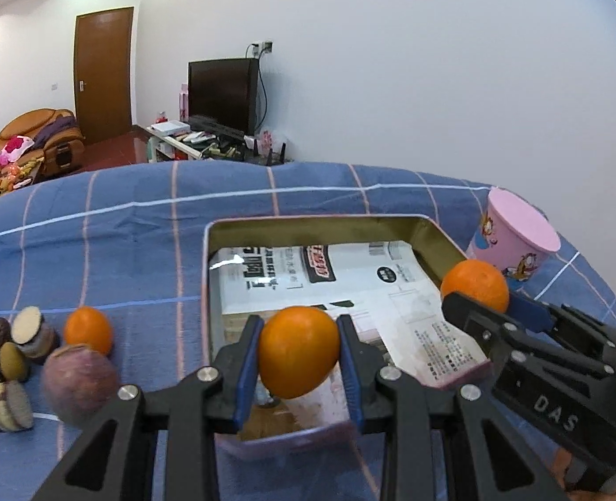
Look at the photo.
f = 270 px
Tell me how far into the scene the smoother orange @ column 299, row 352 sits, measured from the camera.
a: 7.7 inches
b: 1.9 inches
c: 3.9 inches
c: 3.9 inches

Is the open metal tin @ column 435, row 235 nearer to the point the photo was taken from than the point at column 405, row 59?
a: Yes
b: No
a: Yes

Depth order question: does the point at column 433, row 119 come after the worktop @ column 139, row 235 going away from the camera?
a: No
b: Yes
b: Yes

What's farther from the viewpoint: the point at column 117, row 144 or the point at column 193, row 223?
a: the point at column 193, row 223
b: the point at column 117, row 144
b: the point at column 117, row 144

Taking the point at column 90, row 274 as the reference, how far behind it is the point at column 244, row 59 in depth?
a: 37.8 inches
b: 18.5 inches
a: 37.8 inches

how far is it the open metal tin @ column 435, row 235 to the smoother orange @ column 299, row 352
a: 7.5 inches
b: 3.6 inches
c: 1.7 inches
a: 7.5 inches

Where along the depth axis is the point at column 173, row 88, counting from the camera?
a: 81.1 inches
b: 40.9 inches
a: 81.1 inches

